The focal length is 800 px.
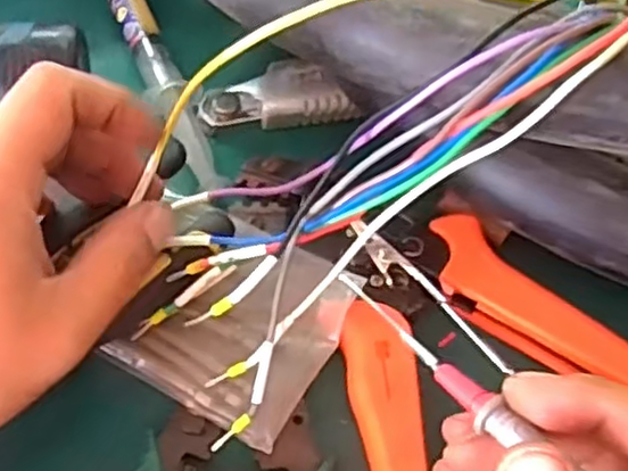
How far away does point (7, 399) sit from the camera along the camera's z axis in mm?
226

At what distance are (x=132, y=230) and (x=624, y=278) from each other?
0.606 ft

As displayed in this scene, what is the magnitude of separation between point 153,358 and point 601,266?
0.171m

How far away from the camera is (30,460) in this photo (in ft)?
0.898

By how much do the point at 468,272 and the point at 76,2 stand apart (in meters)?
0.246

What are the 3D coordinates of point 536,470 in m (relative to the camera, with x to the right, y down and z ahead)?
(0.053, 0.057, 0.193)

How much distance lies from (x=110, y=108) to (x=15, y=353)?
3.23 inches

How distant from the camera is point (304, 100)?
359 millimetres

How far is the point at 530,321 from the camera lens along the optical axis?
1.011 feet

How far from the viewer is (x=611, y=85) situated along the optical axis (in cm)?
26.9

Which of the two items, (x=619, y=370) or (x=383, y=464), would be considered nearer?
(x=383, y=464)

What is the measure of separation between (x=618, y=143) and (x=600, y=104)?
1.7cm

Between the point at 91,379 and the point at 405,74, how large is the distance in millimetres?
158

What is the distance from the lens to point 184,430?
0.915 ft

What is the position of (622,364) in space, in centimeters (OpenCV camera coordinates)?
(11.2, 4.8, 29.9)

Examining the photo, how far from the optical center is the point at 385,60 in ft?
0.950

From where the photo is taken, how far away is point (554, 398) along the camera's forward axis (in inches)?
8.23

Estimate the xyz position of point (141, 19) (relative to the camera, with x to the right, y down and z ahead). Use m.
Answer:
(-0.083, -0.102, 0.382)

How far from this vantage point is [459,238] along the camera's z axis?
0.321 metres
